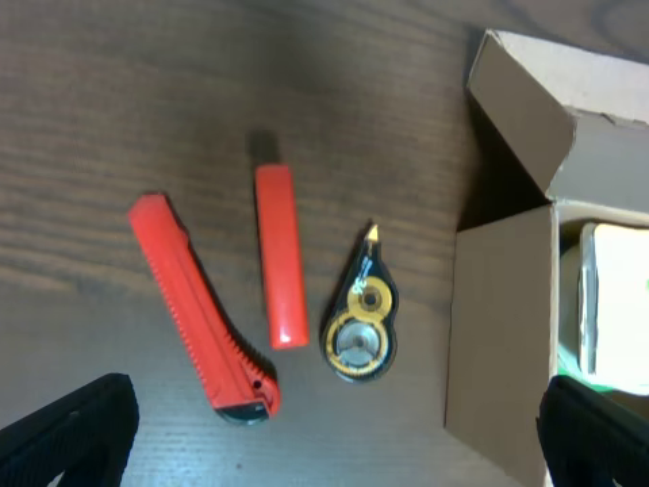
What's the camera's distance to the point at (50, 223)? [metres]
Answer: 0.255
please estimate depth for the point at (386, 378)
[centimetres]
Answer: 28.4
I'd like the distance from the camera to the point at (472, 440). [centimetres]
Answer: 25.3
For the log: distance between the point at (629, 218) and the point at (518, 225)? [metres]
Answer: 0.055
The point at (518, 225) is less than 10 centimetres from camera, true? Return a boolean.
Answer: false
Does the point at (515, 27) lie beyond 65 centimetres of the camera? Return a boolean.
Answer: false
